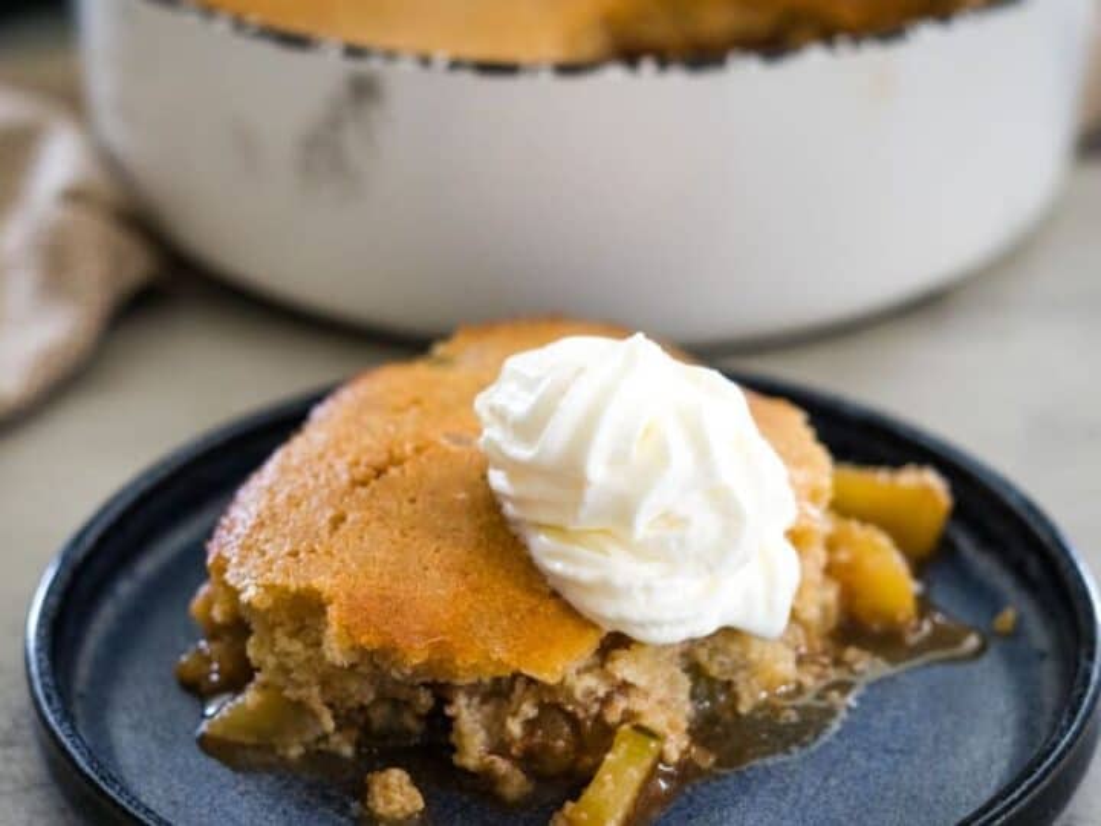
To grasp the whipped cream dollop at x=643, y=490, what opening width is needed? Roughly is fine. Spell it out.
Forty-two millimetres.
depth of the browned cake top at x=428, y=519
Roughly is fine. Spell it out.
Four hundred fifty-one millimetres.
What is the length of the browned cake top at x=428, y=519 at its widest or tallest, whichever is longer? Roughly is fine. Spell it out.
Ninety-eight millimetres.
